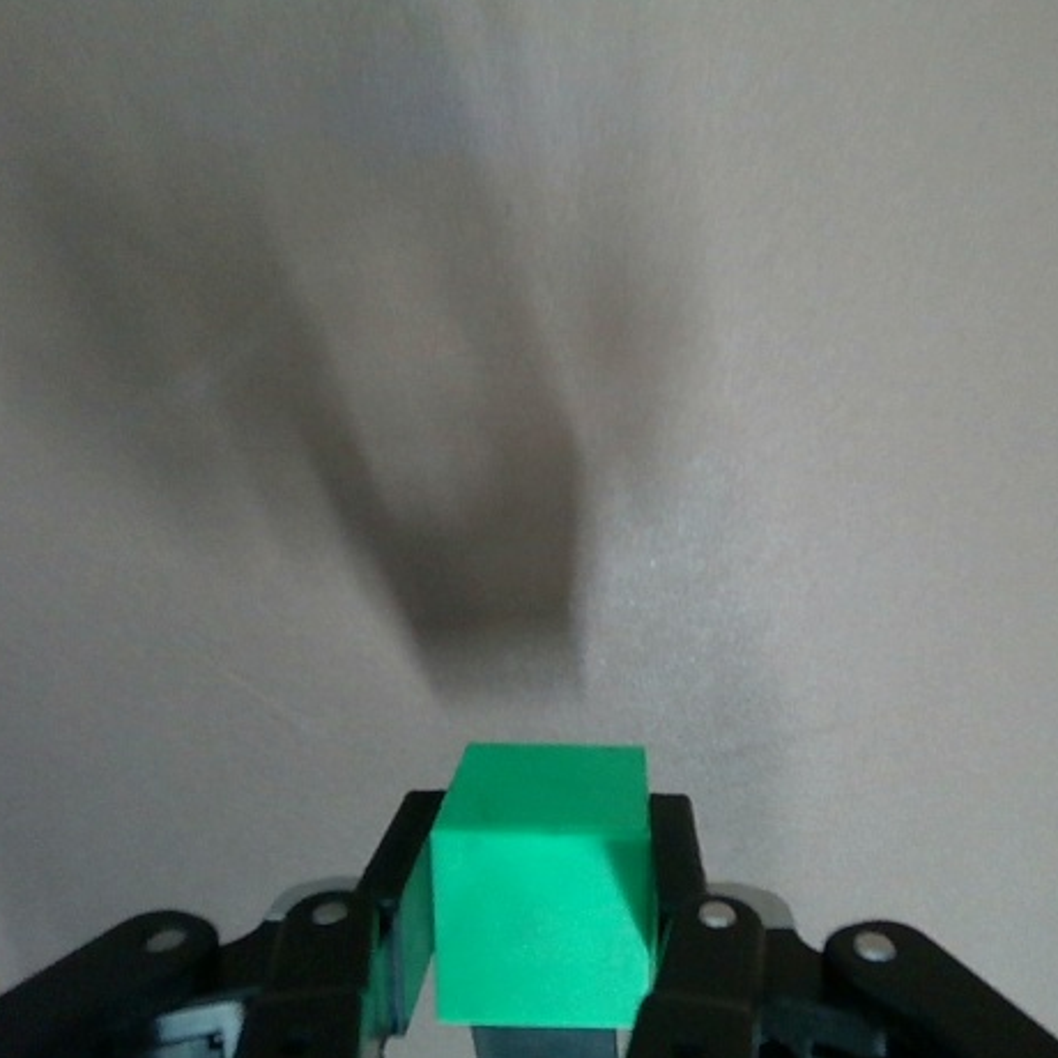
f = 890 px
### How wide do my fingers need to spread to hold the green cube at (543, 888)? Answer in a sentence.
Side to side, the width of the green cube at (543, 888) is about 3.3 cm.

